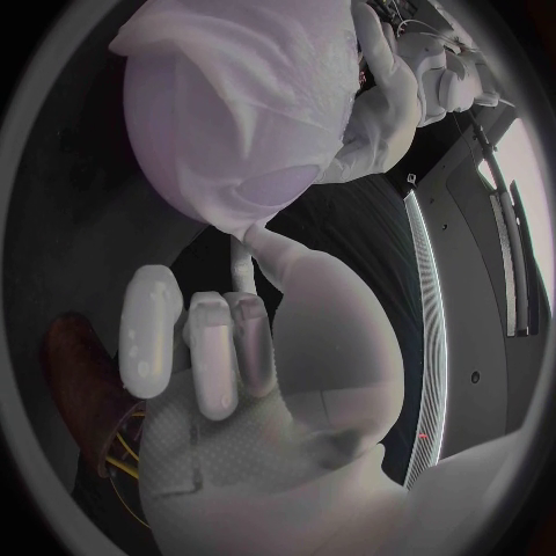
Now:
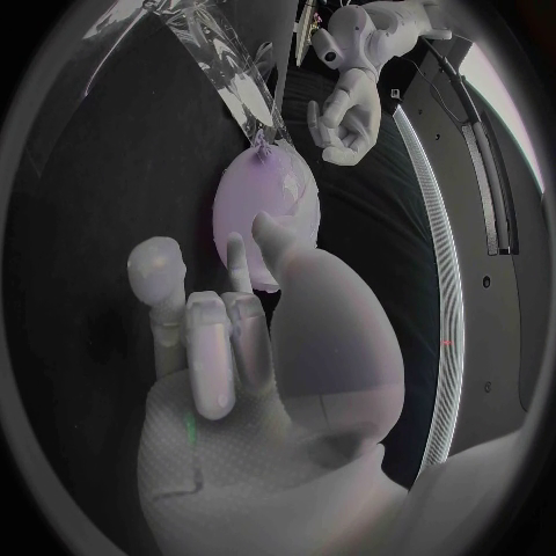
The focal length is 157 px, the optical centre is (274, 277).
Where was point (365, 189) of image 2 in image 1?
[367, 250]
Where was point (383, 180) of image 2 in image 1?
[386, 250]
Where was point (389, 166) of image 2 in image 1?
[394, 240]
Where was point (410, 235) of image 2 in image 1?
[403, 314]
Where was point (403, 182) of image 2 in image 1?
[404, 260]
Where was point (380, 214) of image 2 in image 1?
[378, 281]
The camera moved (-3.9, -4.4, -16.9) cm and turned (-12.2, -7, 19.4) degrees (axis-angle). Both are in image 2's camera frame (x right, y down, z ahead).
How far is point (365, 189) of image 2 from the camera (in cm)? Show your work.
Same point in image 1: (367, 250)
Lens distortion: too large to triangulate
Depth by eye: about 100.8 cm
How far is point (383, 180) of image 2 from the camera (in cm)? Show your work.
Same point in image 1: (386, 250)
Lens distortion: too large to triangulate
Depth by eye: about 108.5 cm
